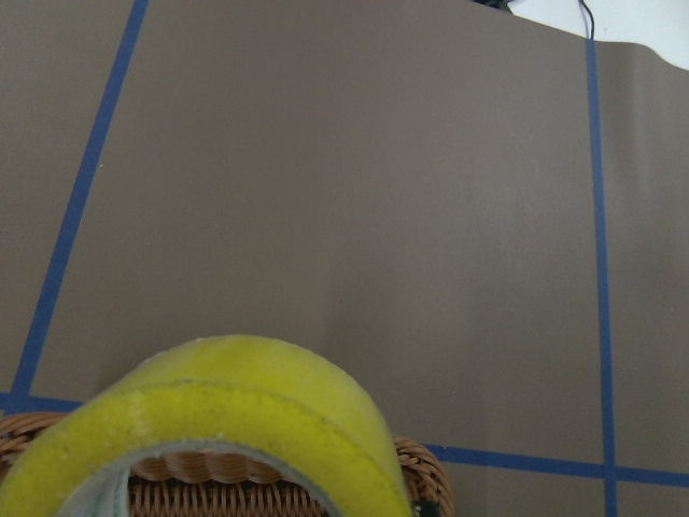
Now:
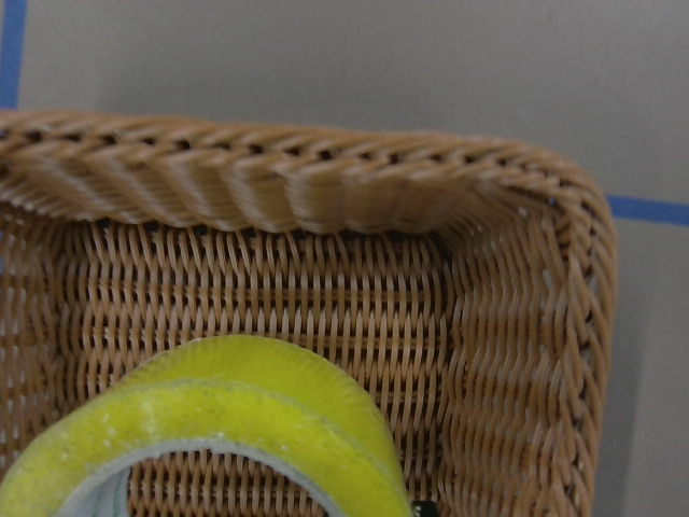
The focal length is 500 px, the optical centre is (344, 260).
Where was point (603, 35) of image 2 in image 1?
[441, 343]
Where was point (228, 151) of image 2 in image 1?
hidden
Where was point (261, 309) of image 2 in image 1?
out of view
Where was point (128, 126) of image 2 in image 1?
hidden
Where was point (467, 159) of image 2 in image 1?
hidden
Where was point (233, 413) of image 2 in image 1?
moved
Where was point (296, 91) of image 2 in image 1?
hidden
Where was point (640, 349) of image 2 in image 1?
out of view
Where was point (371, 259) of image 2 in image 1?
[298, 502]
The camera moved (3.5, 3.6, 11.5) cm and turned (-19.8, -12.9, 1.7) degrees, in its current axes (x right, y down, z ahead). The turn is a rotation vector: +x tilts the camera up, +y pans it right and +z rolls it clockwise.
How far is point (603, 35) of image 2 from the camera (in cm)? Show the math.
Match in image 1: (441, 343)
Lens distortion: small
Without the rotation = (441, 343) rotated by (19.8, 12.9, -1.7) degrees = (567, 162)
Shift in y = 162 - 35 = 127 px
Pixels from centre = 162 - 260 = -98 px
Depth = (focal length · move down - pixels from centre · move ahead) / shift = (500 · 3.6 - (-98) · 11.5) / 127 = (1800 - (-1127)) / 127 = 2927 / 127 = 23.0 cm
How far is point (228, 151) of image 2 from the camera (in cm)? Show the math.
Match in image 1: hidden, so can't triangulate
Depth ≈ 15.9 cm
